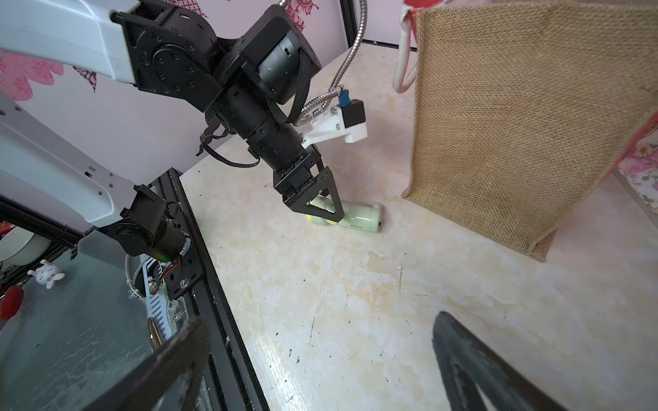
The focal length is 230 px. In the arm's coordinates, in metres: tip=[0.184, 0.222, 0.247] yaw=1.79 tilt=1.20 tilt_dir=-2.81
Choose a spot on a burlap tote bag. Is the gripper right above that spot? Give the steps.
Burlap tote bag: pixel (538, 80)
Spot straight below the gripper: (380, 385)
Offset right in the image ≈ 0.177 m
Offset up in the image ≈ 0.170 m
Image right, in the arm's axes = (cos(yaw), sin(yaw)) = (cos(1.79), sin(1.79)) = (-0.217, 0.976)
Image up, in the arm's axes = (-sin(yaw), cos(yaw)) = (-0.976, -0.217)
Move = offset right * image right + offset up * image up = 0.177 * (-0.217, 0.976) + 0.170 * (-0.976, -0.217) = (-0.204, 0.136) m
Target = tip + move = (0.184, 0.222) + (-0.204, 0.136) = (-0.020, 0.358) m
Distance to move = sqrt((-0.204)^2 + 0.136^2) = 0.245 m
Lined up (within 0.02 m)? 0.245 >= 0.02, so no
